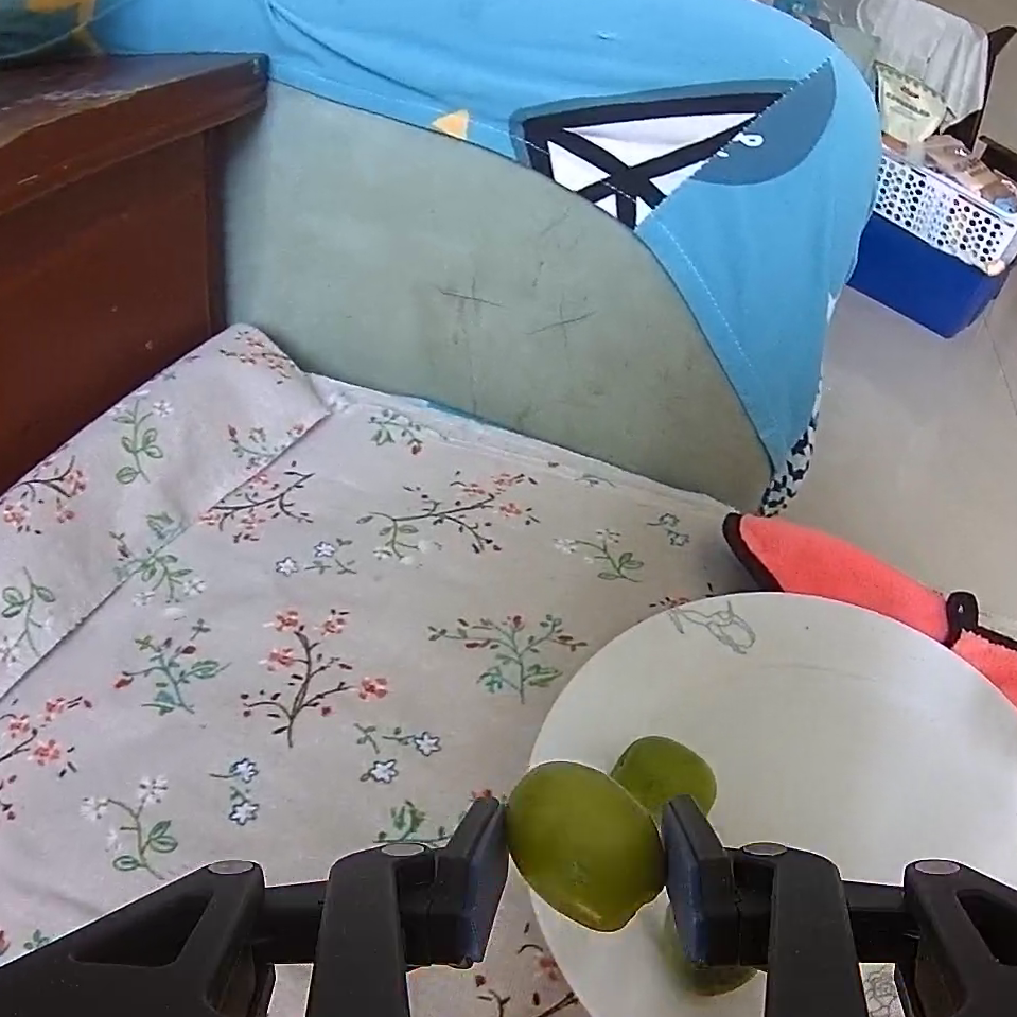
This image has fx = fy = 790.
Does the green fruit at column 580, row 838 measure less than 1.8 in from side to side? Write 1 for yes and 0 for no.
1
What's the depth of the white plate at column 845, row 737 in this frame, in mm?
283 mm
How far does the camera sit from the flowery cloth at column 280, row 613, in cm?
28.6 cm
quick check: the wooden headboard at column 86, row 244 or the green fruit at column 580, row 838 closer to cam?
the green fruit
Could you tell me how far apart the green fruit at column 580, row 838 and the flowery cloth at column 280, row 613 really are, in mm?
196 mm
